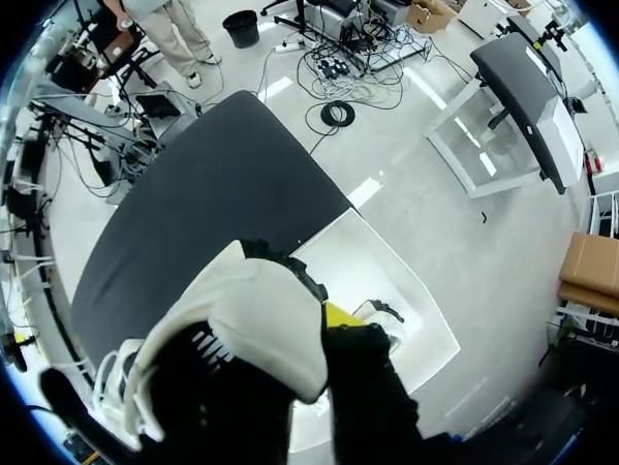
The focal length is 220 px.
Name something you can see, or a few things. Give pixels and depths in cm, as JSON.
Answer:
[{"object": "white shoebox", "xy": [398, 292], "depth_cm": 39.5}]

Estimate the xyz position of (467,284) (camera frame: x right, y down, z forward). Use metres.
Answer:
(1.054, 0.356, 1.145)

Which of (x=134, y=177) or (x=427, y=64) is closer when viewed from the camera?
(x=134, y=177)

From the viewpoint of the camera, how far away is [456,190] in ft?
3.819

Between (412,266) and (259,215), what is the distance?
1050 millimetres

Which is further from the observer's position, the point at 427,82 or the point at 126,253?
the point at 427,82

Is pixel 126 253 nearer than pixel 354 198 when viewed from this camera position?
Yes

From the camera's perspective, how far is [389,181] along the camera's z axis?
117.7 centimetres

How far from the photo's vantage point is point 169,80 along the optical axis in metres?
1.220

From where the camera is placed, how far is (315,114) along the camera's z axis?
119.4 centimetres

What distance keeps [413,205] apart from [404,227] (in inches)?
5.89

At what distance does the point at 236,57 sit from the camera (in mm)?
1213

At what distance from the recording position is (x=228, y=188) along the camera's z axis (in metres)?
0.418

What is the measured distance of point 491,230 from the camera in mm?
1148

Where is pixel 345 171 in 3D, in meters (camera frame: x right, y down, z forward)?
(0.204, -0.346, 1.184)

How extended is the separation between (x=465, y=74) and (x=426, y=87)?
2.167ft

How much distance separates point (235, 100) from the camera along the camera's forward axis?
422mm

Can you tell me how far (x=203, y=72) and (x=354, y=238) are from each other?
175.9 cm
